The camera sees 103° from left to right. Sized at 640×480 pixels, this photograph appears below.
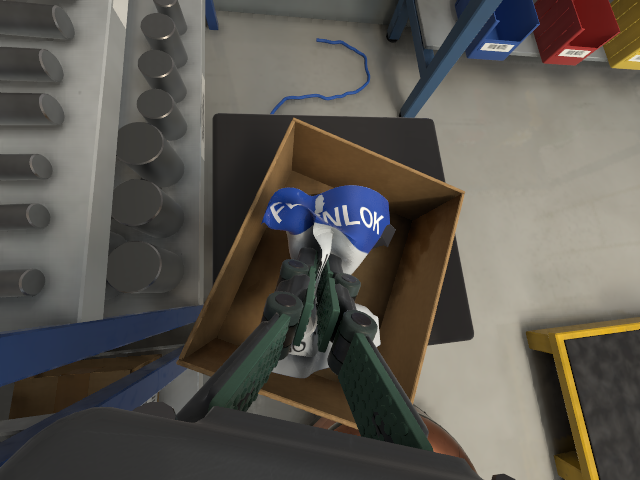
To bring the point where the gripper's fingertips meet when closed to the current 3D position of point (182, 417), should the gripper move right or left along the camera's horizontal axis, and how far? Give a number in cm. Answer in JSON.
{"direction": "left", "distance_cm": 3.1}

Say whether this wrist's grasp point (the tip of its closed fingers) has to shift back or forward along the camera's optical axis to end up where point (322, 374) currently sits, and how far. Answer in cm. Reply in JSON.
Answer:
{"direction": "forward", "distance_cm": 8.4}

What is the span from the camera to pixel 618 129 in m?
1.187

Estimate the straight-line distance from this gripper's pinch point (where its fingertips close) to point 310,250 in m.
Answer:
0.019

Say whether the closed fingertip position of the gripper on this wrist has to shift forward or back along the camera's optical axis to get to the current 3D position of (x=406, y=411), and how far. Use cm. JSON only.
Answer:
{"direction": "back", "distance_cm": 9.6}

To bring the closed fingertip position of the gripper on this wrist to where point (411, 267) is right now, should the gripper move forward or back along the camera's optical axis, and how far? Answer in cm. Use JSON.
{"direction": "forward", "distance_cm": 8.6}

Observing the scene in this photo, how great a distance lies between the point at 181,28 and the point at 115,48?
1.778 ft

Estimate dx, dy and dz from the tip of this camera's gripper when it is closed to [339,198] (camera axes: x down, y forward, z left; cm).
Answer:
(-5.3, 0.4, -1.5)

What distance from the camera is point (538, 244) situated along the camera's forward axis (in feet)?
3.265

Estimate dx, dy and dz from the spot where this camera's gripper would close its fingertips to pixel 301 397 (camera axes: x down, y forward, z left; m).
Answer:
(0.086, 0.009, 0.011)

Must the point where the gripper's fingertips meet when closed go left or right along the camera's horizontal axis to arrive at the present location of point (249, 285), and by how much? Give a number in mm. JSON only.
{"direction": "left", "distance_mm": 70}

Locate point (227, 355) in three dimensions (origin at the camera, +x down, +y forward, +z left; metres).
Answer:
(0.094, 0.206, 0.076)

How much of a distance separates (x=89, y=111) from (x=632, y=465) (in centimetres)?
149.4

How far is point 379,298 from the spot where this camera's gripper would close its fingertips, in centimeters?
13.3

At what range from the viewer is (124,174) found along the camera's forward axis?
0.628 m

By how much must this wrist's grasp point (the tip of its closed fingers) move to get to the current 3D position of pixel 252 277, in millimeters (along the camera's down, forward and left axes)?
(14, 94, 68)

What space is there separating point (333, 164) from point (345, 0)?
1.161 metres

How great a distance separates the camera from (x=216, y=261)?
26.4 cm

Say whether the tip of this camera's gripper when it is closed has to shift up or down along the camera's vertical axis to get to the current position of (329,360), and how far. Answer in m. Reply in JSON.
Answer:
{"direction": "down", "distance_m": 0.029}

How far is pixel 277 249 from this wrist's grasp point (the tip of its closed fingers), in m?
0.113
